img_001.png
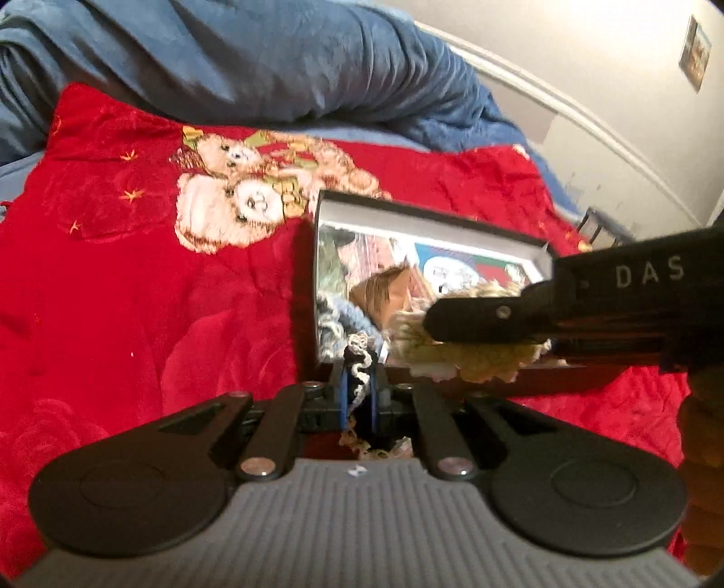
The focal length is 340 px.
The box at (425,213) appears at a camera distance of 37.4 cm.
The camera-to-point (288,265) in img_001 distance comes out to 30.1 cm.
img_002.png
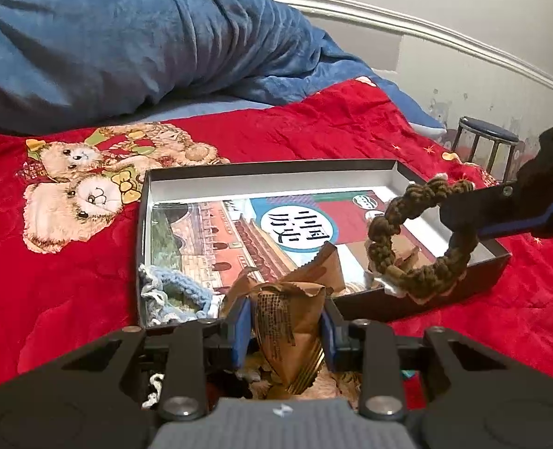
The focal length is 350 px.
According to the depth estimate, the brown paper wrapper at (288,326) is 13.7 cm from the camera.
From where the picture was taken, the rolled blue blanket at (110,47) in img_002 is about 50.3 cm away.
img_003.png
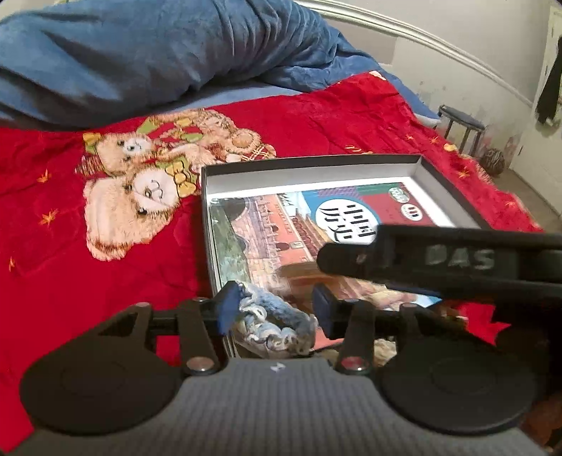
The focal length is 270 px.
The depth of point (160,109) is 50.0 cm.
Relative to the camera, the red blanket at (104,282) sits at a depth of 19.6 cm.
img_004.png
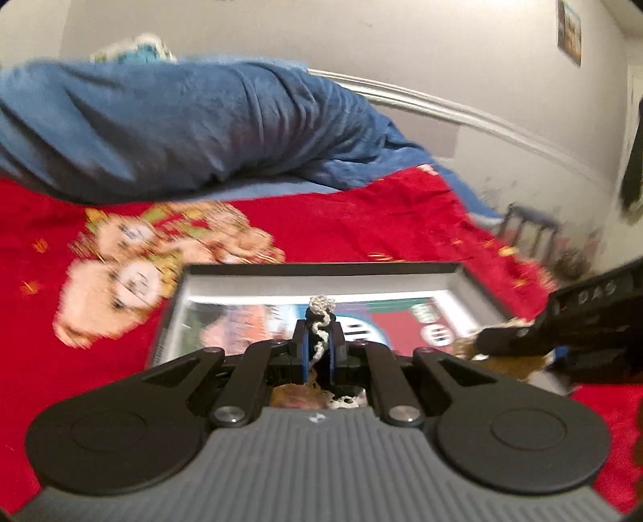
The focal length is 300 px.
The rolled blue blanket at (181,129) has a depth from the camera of 46.8 cm.
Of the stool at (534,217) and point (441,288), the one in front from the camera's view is point (441,288).
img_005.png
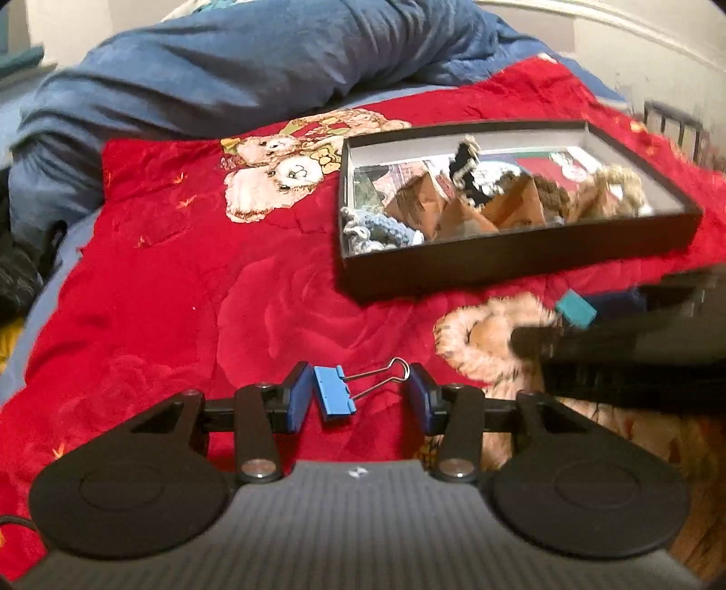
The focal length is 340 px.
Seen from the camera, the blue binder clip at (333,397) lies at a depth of 14.8 cm.
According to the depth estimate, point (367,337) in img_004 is 26.3 cm from the camera.
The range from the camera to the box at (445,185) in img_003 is 32.1 cm.
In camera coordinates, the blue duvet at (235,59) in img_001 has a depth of 43.6 cm.
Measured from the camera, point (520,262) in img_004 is 43.1 cm away.
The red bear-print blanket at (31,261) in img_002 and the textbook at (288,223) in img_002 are 25.4 cm apart.
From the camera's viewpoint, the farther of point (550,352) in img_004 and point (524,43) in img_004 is point (524,43) in img_004.
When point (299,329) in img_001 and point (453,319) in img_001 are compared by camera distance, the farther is point (299,329) in img_001.
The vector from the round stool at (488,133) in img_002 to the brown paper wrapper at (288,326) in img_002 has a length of 149.0 cm.
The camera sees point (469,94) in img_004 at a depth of 112.2 cm.
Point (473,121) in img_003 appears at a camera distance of 109.2 cm.
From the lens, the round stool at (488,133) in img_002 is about 124.6 cm away.
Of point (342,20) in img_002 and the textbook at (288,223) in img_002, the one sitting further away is point (342,20) in img_002.
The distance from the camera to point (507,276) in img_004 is 41.1 cm.
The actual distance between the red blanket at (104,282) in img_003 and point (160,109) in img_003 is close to 44.9 cm.
